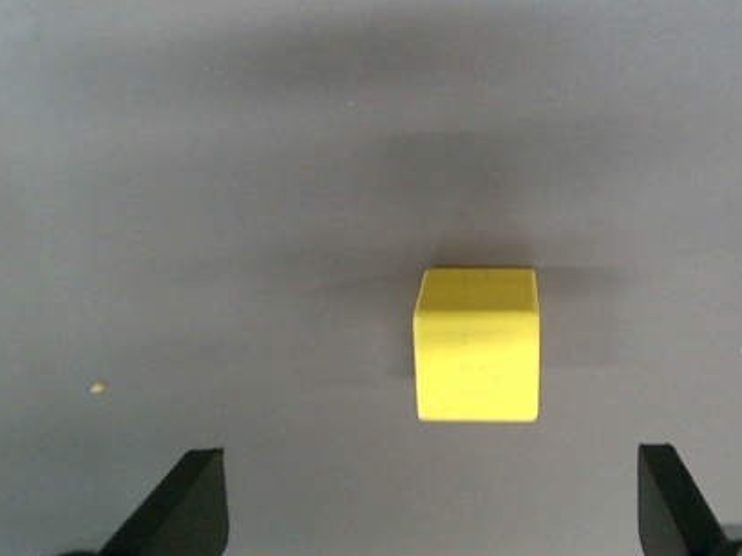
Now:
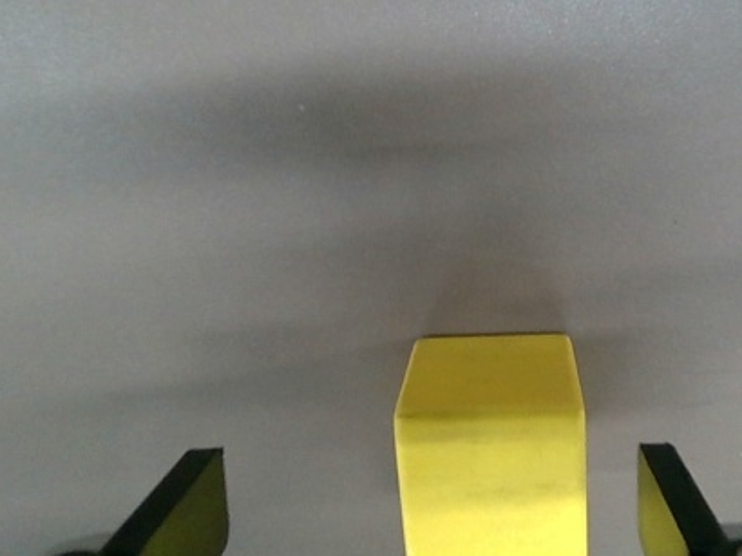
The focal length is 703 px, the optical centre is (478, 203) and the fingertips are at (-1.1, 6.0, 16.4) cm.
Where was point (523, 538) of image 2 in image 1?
[496, 400]
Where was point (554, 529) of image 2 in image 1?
[516, 394]
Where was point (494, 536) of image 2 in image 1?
[477, 398]
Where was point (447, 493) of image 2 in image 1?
[447, 369]
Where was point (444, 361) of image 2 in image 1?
[445, 283]
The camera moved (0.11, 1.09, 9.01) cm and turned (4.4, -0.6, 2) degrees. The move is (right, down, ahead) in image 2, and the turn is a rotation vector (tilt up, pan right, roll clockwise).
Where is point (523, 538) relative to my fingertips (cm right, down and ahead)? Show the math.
Match in image 1: (496, 400)
Lens distortion: small
Without the rotation = (496, 400) rotated by (-4.4, 0.6, -2) degrees = (512, 459)
Parallax in y = 459 - 538 = -79 px
Pixels from centre = 459 - 203 = 256 px
Depth = (focal length * move down - pixels from centre * move ahead) / parallax = (703 * 1.09 - 256 * 9.01) / (-79) = (766.27 - 2306.56) / (-79) = -1540.29 / (-79) = 19.5 cm
Right of the camera = (x - centre x) * depth / focal length = (523 - 478) * 19.5 / 703 = 1.2 cm
Down from the camera = (y - centre y) * depth / focal length = (538 - 203) * 19.5 / 703 = 9.3 cm
From the fingertips = (right, down, depth) - fingertips = (1.2, 9.3, 19.5) - (-1.1, 6.0, 16.4) = (2.3, 3.3, 3.1) cm
Between the fingers? no
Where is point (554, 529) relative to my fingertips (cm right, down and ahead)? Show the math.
Match in image 1: (516, 394)
Lens distortion: small
Without the rotation = (516, 394) rotated by (-4.4, 0.6, -2) degrees = (532, 452)
Parallax in y = 452 - 529 = -77 px
Pixels from centre = 452 - 203 = 249 px
Depth = (focal length * move down - pixels from centre * move ahead) / parallax = (703 * 1.09 - 249 * 9.01) / (-77) = (766.27 - 2243.49) / (-77) = -1477.22 / (-77) = 19.2 cm
Right of the camera = (x - centre x) * depth / focal length = (554 - 478) * 19.2 / 703 = 2.1 cm
Down from the camera = (y - centre y) * depth / focal length = (529 - 203) * 19.2 / 703 = 8.9 cm
From the fingertips = (right, down, depth) - fingertips = (2.1, 8.9, 19.2) - (-1.1, 6.0, 16.4) = (3.2, 2.9, 2.8) cm
Between the fingers? no
